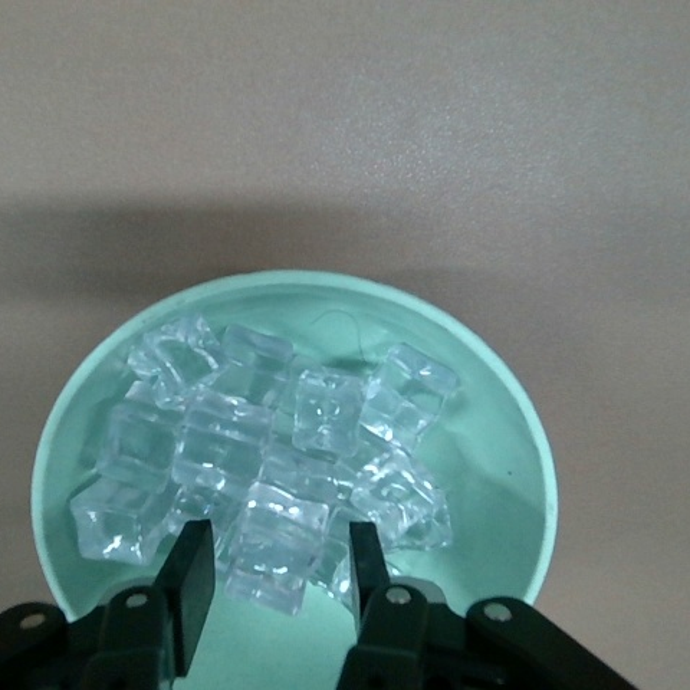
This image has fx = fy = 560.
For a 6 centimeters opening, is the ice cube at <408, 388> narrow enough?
yep
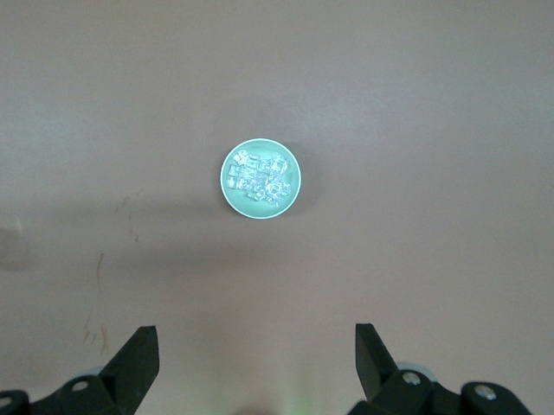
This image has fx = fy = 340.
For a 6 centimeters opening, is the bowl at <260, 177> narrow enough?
nope
